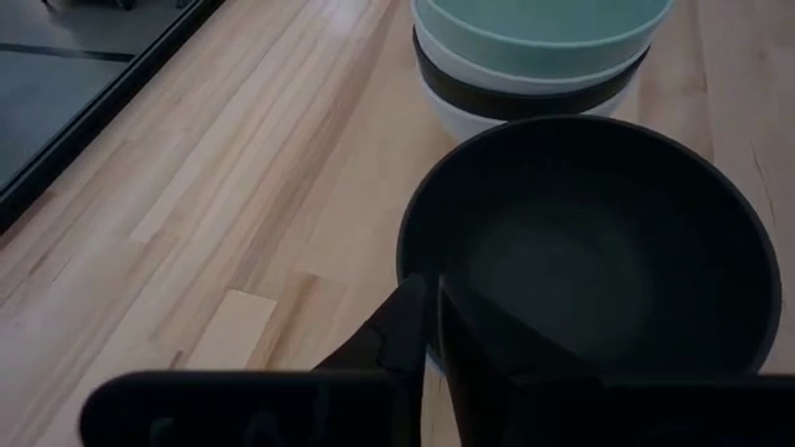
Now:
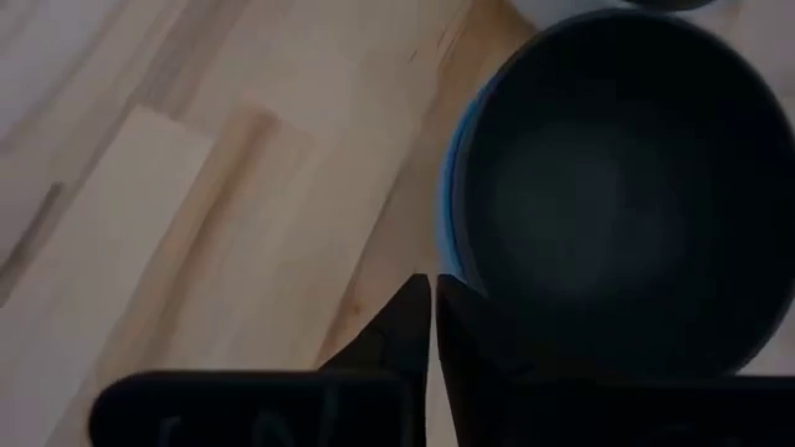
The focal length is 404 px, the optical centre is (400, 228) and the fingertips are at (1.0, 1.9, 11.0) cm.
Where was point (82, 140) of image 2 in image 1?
[197, 319]
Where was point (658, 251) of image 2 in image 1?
[641, 302]
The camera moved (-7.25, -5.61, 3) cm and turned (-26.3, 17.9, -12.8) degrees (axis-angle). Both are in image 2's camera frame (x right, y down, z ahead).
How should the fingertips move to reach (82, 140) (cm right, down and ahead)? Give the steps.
Same point in image 1: (197, 319)
Lens distortion: small
Corrected for the turn = (197, 319) rotated by (26.3, -17.9, 12.8) degrees = (-7, 49)
Shift in y = 49 - 140 = -91 px
Pixels from centre = 49 - 228 = -179 px
Depth = (focal length * move down - pixels from centre * move ahead) / shift = (404 * (-5.61) - (-179) * 3) / (-91) = (-2266.44 - (-537)) / (-91) = -1729.44 / (-91) = 19.0 cm
Right of the camera: about -15.2 cm
Down from the camera: about -4.2 cm
Offset = (right, down, depth) - fingertips = (-15.2, -4.2, 19.0) - (1.0, 1.9, 11.0) = (-16.2, -6.1, 8.0) cm
Is that point where the fingertips would close? no
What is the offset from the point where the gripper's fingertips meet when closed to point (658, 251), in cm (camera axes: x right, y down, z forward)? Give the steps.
Same point in image 1: (641, 302)
Lens distortion: small
Corrected for the turn = (641, 302) rotated by (26.3, -17.9, 12.8) degrees = (492, 149)
Shift in x = 492 - 658 = -166 px
Pixels from centre = 492 - 400 = 92 px
Depth = (focal length * move right - pixels from centre * move ahead) / shift = (404 * (-7.25) - 92 * 3) / (-166) = (-2929 - 276) / (-166) = -3205 / (-166) = 19.3 cm
Right of the camera: about 12.5 cm
Down from the camera: about 1.1 cm
Offset = (right, down, depth) - fingertips = (12.5, 1.1, 19.3) - (1.0, 1.9, 11.0) = (11.5, -0.8, 8.3) cm
Is that point where the fingertips would close? no
